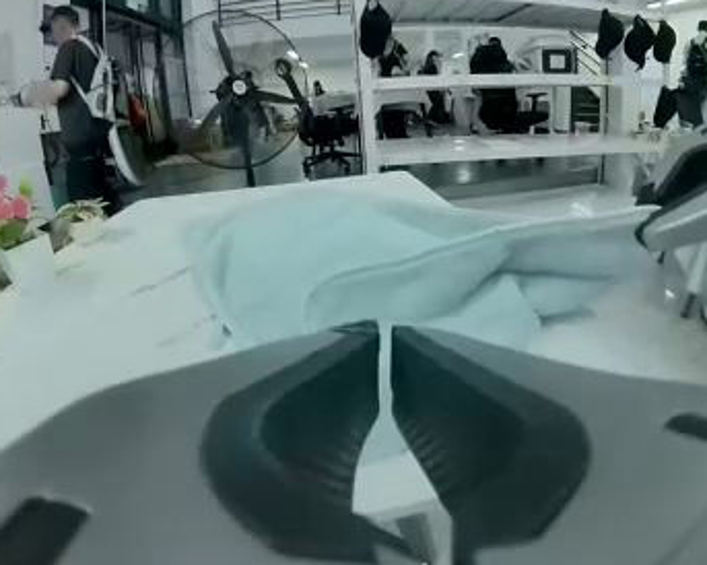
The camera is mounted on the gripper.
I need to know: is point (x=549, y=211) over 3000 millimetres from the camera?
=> no
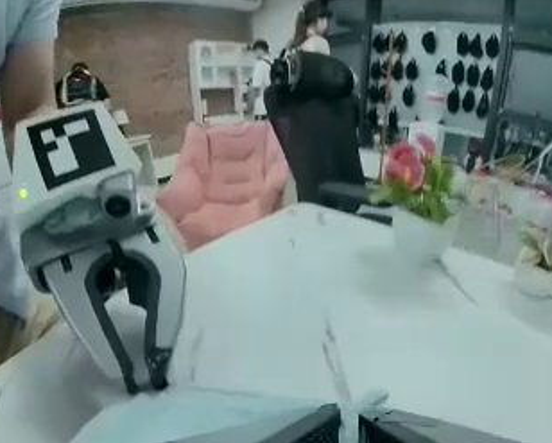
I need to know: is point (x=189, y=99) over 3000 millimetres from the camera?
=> yes
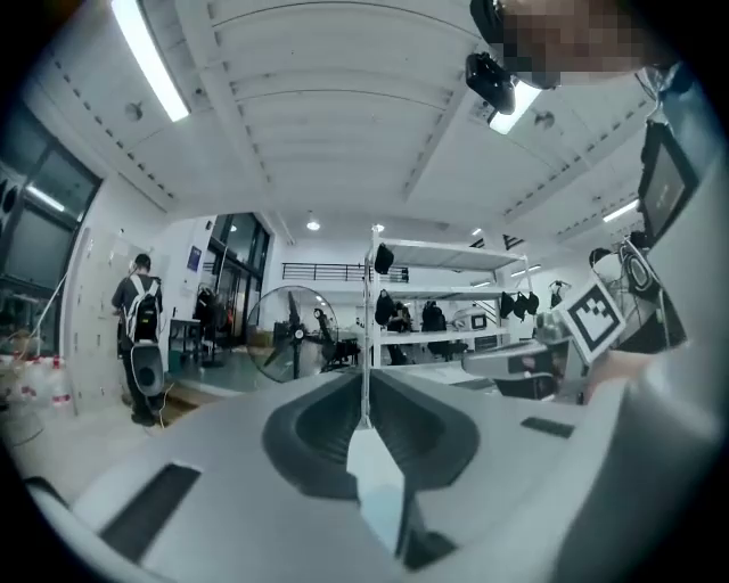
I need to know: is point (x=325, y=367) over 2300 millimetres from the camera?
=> no
